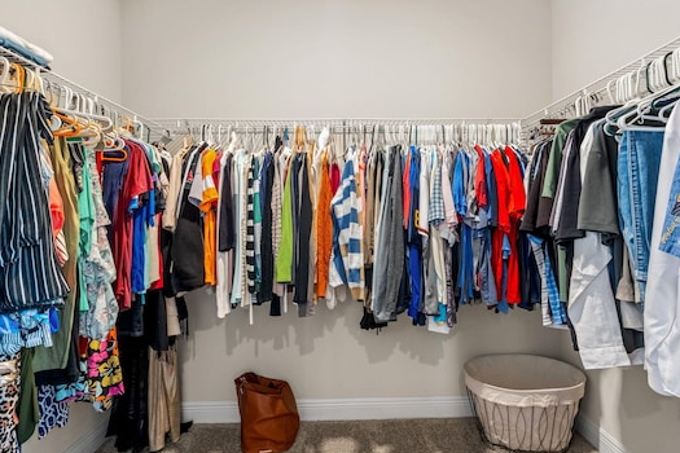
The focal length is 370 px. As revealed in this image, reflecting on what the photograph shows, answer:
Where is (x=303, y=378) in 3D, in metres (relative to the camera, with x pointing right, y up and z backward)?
(-0.23, -0.99, -2.47)

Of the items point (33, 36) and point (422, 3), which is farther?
point (422, 3)

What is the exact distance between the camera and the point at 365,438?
2.20 meters

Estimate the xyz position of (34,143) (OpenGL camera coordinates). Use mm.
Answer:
(-878, 242, -1107)

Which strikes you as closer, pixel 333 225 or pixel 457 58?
pixel 333 225

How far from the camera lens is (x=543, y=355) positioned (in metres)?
2.44

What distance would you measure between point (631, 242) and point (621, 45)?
1281mm

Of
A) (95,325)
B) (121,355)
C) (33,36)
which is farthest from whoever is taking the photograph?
(121,355)

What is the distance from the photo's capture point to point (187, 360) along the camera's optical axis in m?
2.47

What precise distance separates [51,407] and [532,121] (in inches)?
113

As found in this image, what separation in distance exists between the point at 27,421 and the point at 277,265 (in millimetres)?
1034

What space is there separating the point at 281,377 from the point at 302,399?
19 centimetres

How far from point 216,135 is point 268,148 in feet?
1.45

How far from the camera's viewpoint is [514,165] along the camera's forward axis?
183 cm

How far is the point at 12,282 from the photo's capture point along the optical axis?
105 centimetres

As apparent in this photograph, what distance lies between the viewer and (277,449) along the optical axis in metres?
2.08

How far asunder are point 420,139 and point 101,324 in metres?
1.74

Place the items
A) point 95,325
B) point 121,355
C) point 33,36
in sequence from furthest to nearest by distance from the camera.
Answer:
point 121,355 > point 33,36 > point 95,325

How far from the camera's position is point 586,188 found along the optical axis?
50.1 inches

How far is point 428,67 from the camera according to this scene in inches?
96.3

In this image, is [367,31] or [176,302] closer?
[176,302]

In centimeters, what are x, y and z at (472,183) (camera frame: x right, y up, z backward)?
(66, 22, -184)

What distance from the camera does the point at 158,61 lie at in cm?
249
